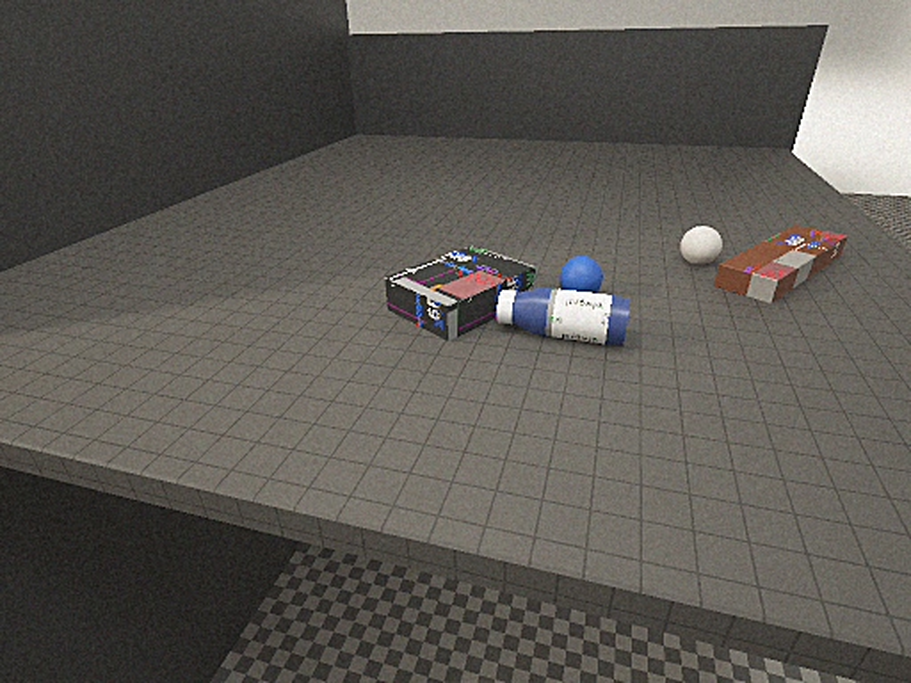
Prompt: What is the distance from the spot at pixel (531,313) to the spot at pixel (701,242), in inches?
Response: 10 inches

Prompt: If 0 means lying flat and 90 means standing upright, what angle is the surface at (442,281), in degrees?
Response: 0°

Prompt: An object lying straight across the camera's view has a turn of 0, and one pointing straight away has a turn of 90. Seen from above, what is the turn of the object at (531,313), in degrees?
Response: 18°

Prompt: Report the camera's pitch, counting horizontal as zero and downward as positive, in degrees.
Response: 30°

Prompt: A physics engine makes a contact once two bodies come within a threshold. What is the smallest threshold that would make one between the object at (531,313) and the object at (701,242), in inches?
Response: 7 inches

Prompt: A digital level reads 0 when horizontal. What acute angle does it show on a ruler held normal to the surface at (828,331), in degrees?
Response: 90°

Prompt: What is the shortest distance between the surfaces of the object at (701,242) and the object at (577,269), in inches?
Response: 5 inches

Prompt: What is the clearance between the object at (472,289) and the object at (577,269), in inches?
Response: 1 inch

